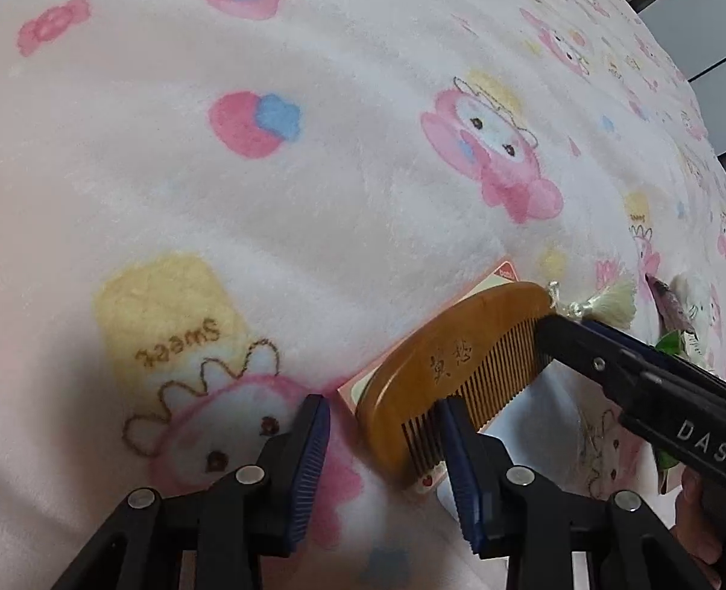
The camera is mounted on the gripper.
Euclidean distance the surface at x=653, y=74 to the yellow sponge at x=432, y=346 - not in this picture
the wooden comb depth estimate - 120 mm
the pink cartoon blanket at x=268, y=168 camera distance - 108 mm
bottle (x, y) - no bottle in this image
